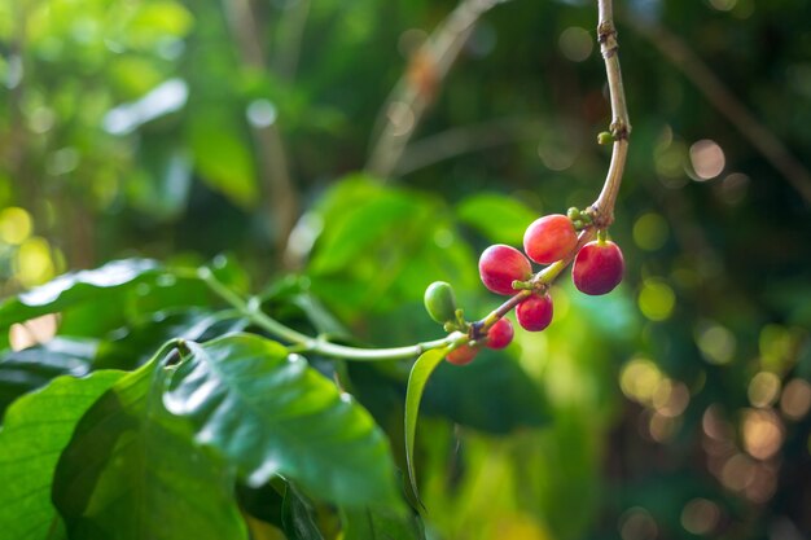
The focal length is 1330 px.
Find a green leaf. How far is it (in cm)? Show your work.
Position in the image: (281, 420)
Edge pixels: (183, 363), (393, 484)
Size in the image = √((393 − 183)² + (484 − 363)²) = 242 px
Real size ≈ 6.4 cm
Distance = focal length × real size / size in the image = 1330 × 6.4 / 242 = 35.2 cm
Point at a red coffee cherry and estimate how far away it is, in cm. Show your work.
Position in the image: (549, 238)
Edge pixels: (526, 251), (573, 225)
Size in the image = √((573 − 526)² + (251 − 225)²) = 54 px
Real size ≈ 1.4 cm
Distance = focal length × real size / size in the image = 1330 × 1.4 / 54 = 34.5 cm
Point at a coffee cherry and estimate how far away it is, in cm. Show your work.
Position in the image: (503, 268)
Edge pixels: (479, 267), (531, 268)
Size in the image = √((531 − 479)² + (268 − 267)²) = 52 px
Real size ≈ 1.4 cm
Distance = focal length × real size / size in the image = 1330 × 1.4 / 52 = 35.8 cm
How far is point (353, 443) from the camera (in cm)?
34.1
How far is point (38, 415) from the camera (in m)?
0.40
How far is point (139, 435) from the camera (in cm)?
39.3
